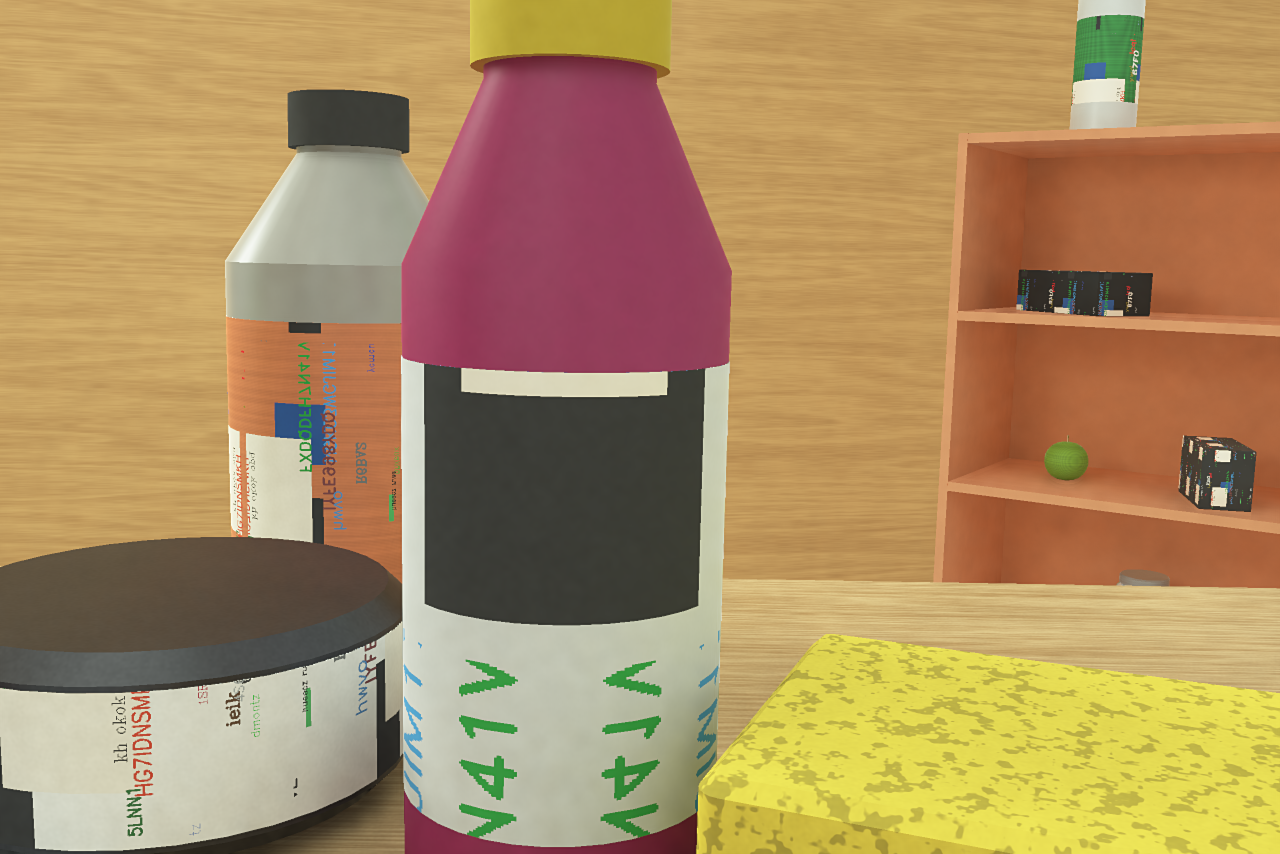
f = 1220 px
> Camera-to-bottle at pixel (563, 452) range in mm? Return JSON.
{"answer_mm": 167}
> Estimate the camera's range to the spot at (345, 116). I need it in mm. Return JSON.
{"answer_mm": 296}
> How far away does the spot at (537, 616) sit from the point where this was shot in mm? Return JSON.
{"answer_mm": 170}
